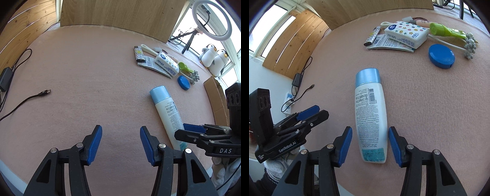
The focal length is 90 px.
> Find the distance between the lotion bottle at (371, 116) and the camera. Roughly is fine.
12 centimetres
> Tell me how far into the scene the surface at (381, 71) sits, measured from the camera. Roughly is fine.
16 centimetres
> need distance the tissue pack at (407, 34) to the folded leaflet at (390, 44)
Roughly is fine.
5 centimetres
